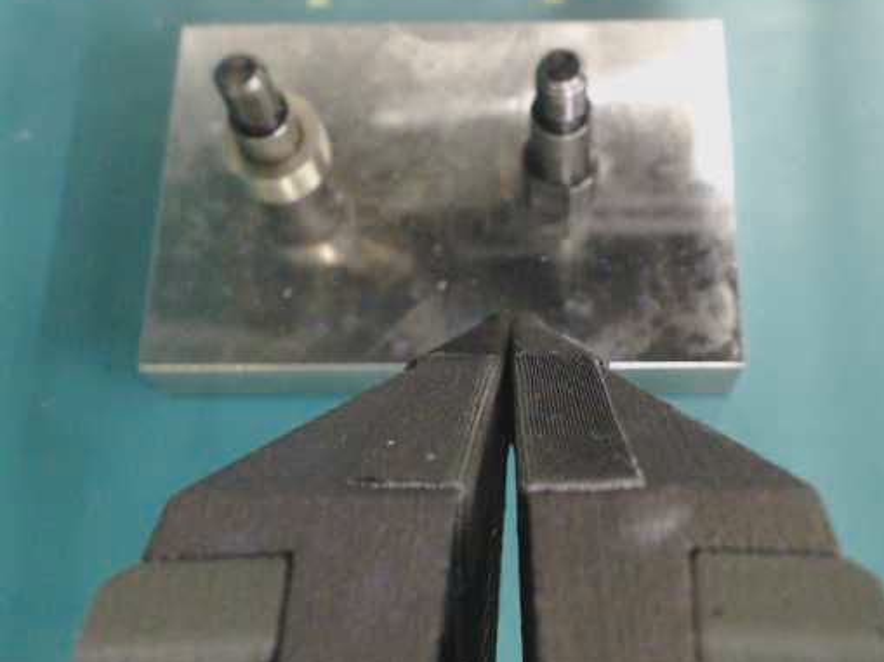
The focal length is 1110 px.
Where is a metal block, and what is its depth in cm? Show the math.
Location: (422, 105)
Opposite edges: (160, 205), (733, 205)
Size in the image = 733 - 160 = 573 px
Real size ~ 14.6 cm
Distance from the camera = focal length * real size / size in the image = 1110 * 14.6 / 573 = 28.3 cm
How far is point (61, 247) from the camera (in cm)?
30.2
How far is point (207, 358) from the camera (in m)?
0.268
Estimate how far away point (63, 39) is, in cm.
32.6
